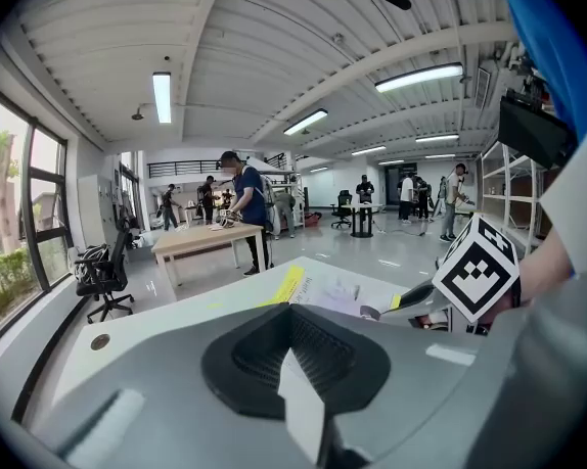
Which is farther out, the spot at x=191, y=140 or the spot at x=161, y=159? spot at x=161, y=159
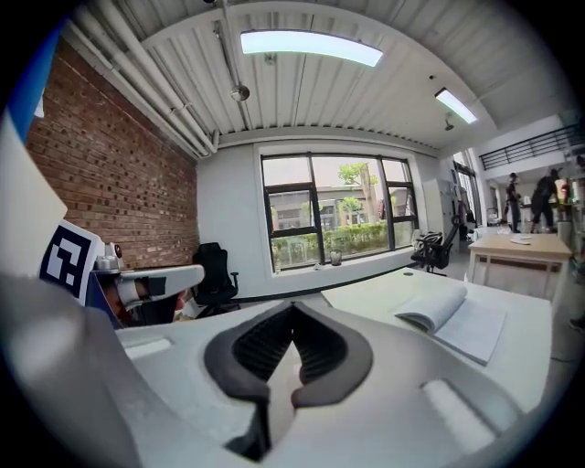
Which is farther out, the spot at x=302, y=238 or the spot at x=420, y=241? spot at x=302, y=238
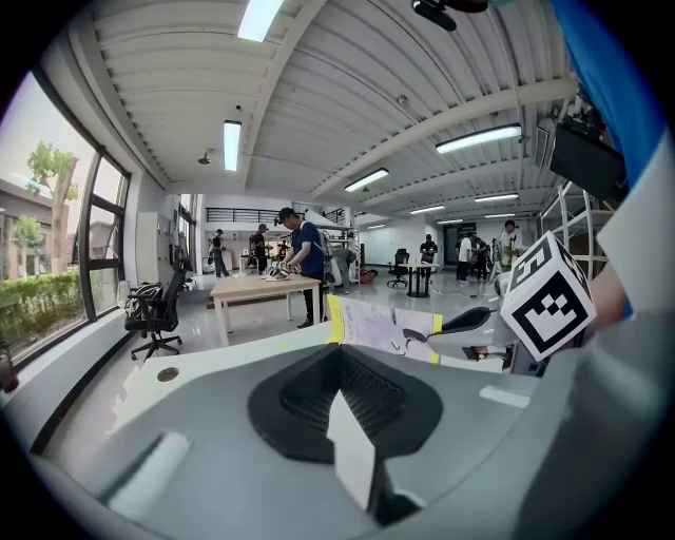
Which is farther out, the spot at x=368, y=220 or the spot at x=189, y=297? spot at x=368, y=220
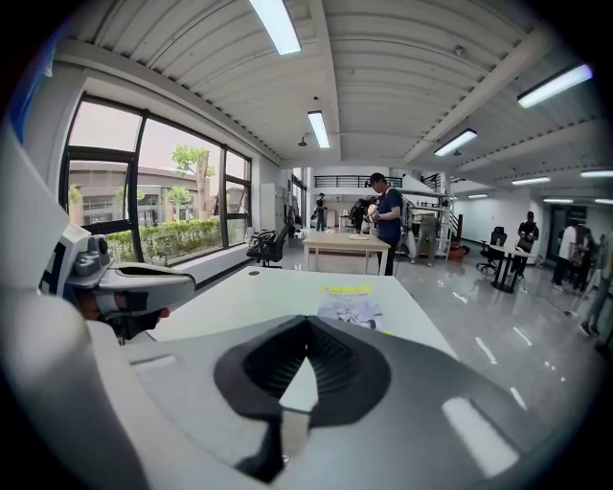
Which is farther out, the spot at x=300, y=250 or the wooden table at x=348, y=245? spot at x=300, y=250
